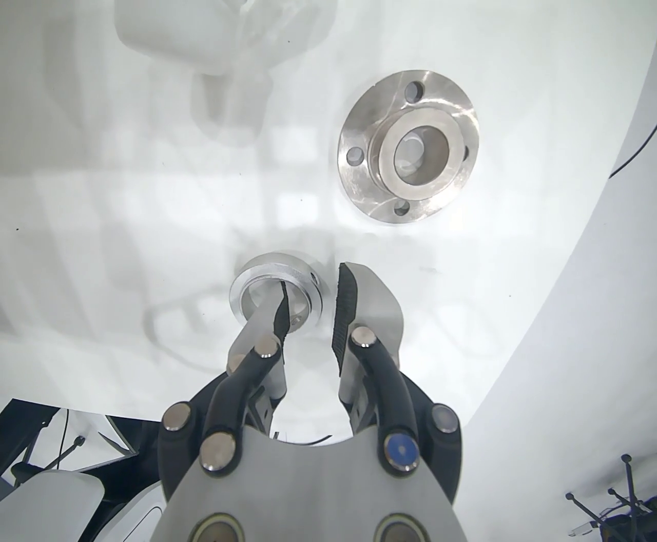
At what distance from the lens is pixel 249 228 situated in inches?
5.08

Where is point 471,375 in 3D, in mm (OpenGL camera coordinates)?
(103, -78, -177)

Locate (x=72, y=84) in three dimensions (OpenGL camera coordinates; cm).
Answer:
(-11.3, 8.1, -9.7)

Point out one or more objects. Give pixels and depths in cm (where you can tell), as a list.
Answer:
- small metal ring [256, 278]
- round metal flange [407, 145]: 10.2 cm
- clear plastic packet [219, 30]

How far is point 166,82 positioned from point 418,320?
175 millimetres

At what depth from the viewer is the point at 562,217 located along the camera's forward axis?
123 mm

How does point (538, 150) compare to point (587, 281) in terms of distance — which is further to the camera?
point (587, 281)

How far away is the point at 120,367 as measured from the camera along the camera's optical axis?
0.182 meters

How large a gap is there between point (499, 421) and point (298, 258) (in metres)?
1.538

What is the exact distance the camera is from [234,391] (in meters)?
0.070

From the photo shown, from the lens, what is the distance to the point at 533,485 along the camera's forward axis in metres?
1.514

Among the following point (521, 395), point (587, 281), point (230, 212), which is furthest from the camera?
point (521, 395)

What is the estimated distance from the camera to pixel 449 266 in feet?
0.445

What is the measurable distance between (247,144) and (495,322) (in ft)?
0.565

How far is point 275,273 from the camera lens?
13.0cm

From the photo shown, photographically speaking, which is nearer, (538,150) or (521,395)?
(538,150)

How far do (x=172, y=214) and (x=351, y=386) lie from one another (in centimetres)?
11.9

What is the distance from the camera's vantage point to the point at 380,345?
0.085 metres
